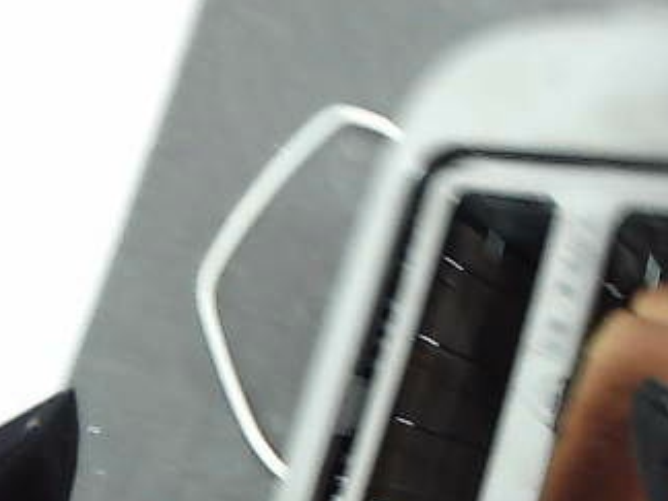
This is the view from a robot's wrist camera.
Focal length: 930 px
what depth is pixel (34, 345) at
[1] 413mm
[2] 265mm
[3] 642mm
3
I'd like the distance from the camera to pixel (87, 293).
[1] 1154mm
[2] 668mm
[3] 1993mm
2
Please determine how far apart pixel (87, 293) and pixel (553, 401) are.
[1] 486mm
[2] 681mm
1
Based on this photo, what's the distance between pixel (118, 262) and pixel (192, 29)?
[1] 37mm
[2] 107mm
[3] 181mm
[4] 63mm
3
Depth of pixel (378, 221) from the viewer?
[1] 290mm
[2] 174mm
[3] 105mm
1
